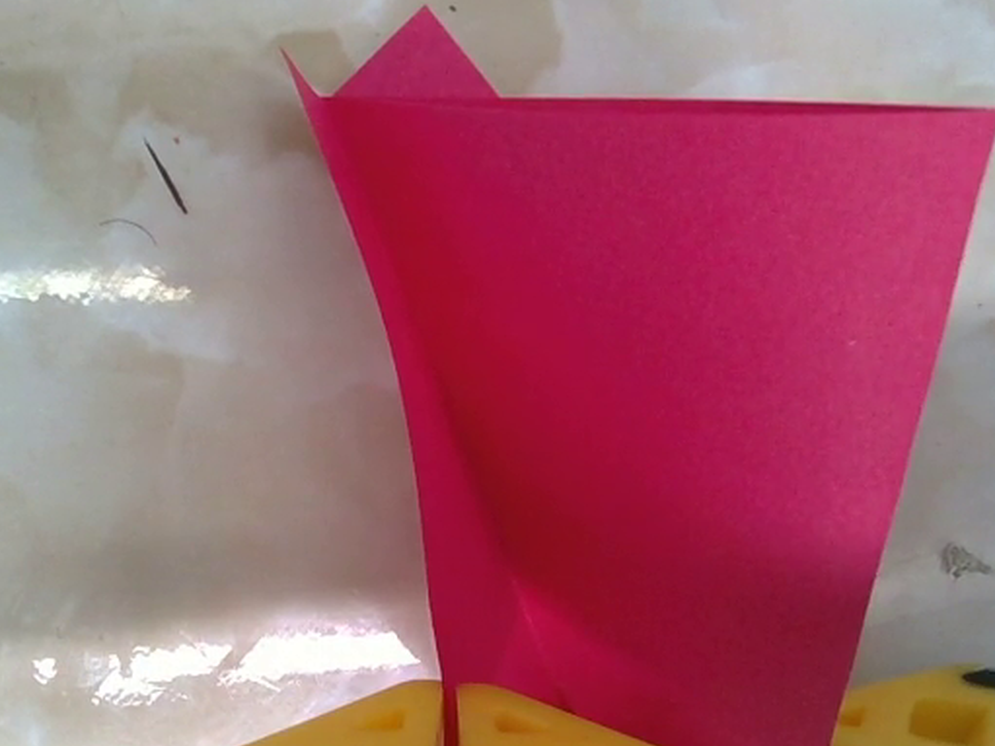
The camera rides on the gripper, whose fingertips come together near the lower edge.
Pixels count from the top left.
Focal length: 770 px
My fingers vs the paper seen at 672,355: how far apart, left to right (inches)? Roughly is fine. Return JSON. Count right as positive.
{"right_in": 1}

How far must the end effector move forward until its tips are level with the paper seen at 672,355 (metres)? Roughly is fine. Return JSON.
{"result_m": 0.02}

